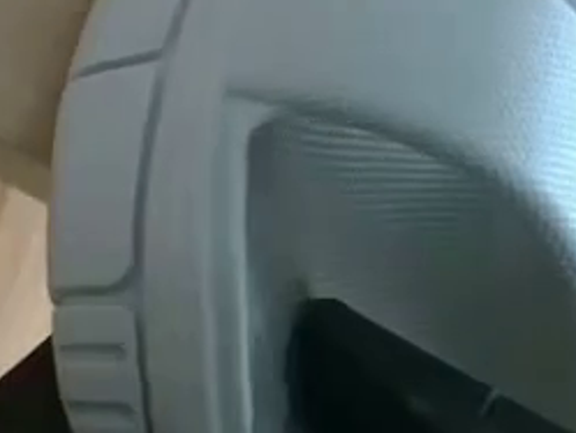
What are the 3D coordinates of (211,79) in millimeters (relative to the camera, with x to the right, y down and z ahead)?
(-8, -15, 81)

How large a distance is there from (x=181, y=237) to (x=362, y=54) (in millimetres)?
31

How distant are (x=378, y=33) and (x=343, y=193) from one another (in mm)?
19

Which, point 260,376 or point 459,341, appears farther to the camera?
point 459,341

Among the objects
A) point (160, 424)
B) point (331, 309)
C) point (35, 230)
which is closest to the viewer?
point (160, 424)

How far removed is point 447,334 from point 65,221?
0.182 feet

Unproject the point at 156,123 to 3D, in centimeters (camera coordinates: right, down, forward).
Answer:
(-1.4, -1.0, 7.9)

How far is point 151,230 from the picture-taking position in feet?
0.246

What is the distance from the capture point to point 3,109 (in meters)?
0.112

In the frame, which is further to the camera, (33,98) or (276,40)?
(33,98)

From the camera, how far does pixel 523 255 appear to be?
0.099 meters

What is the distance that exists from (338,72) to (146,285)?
0.032 m

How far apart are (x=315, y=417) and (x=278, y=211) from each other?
2.9 centimetres

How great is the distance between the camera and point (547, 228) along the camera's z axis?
96 mm

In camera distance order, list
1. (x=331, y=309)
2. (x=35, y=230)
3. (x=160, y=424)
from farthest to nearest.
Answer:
(x=35, y=230) > (x=331, y=309) > (x=160, y=424)

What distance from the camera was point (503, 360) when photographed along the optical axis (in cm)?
10.9

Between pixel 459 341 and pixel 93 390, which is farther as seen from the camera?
pixel 459 341

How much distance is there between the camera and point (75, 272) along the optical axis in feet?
0.250

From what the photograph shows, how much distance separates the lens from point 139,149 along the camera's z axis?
78 millimetres

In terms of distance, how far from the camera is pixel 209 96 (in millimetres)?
80

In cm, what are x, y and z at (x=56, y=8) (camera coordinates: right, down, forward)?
(-4.0, -3.6, 12.4)

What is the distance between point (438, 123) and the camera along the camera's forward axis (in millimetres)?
89
